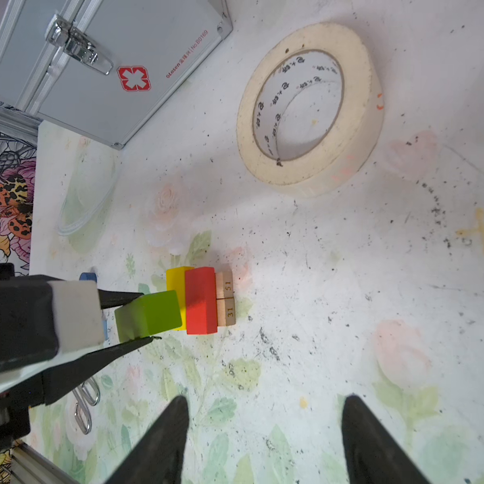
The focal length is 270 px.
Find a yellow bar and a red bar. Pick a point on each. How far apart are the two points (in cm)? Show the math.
Yellow bar: at (174, 274), depth ~ 28.6 cm
Red bar: at (198, 278), depth ~ 26.5 cm
Offset across the image ~ 3.1 cm
Depth offset = 28.6 - 26.5 = 2.1 cm
Straight-line distance = sqrt(offset across the image**2 + depth offset**2) = sqrt(3.1**2 + 2.1**2) = 3.7 cm
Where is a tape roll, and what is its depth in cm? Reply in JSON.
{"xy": [322, 54], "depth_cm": 20.1}
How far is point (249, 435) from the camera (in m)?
0.252
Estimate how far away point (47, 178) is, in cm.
62.6
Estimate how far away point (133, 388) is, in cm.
36.3
